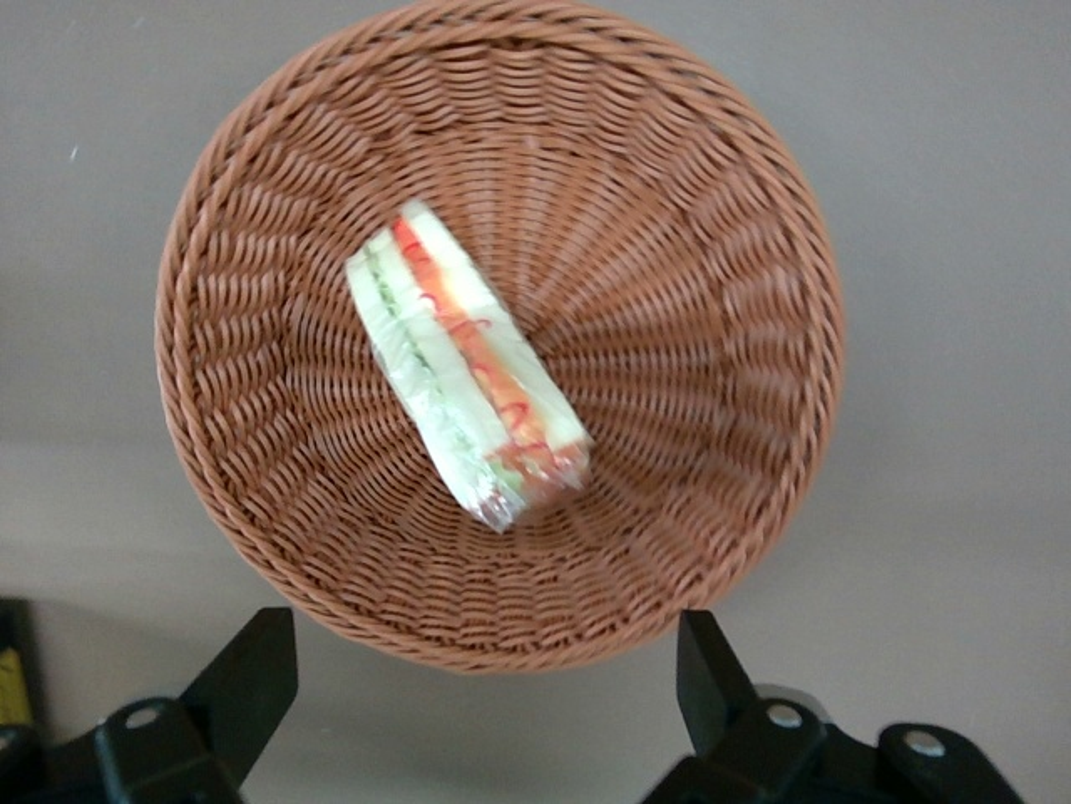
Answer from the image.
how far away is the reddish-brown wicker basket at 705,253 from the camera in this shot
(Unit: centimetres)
The reddish-brown wicker basket at 705,253 has a depth from the camera of 30.2 centimetres.
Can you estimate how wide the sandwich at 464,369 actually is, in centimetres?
For the sandwich at 464,369, the width is 4.9 centimetres.
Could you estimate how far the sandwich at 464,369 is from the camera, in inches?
Measured from the camera, the sandwich at 464,369 is 9.0 inches away.
